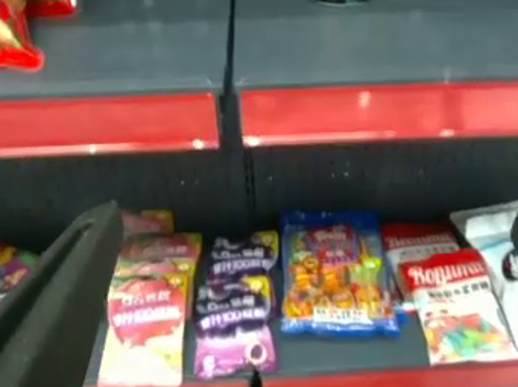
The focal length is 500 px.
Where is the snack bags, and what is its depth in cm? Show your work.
Location: (322, 273)
Opposite edges: (281, 273), (386, 273)
Apparent span = 386 - 281 = 105 px
True span ≈ 15.2 cm
Distance = focal length · true span / apparent span = 500 · 15.2 / 105 = 72.4 cm
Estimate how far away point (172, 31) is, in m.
0.458
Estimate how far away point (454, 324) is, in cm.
68.4
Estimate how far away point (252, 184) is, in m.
0.788
